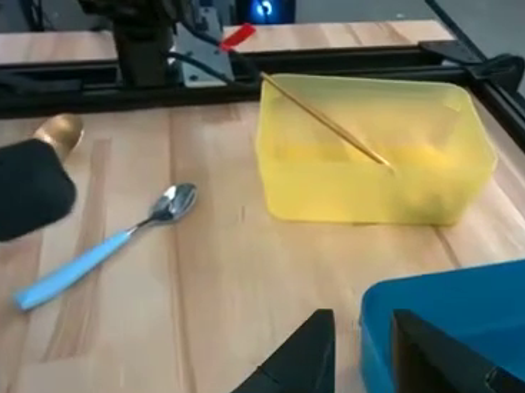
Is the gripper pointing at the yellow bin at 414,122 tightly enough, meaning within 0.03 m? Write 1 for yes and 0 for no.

0

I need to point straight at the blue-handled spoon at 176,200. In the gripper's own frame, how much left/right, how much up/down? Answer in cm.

It's 13.6 cm left and 3.9 cm down.

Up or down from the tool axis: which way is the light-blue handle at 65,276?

Shift down.

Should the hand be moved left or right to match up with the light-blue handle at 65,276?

That's left.

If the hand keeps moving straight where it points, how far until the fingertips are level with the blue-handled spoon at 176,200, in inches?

The blue-handled spoon at 176,200: 10.9 in.

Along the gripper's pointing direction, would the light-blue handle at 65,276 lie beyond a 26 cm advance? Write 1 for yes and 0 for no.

0

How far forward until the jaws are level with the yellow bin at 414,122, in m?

Around 0.380 m forward.

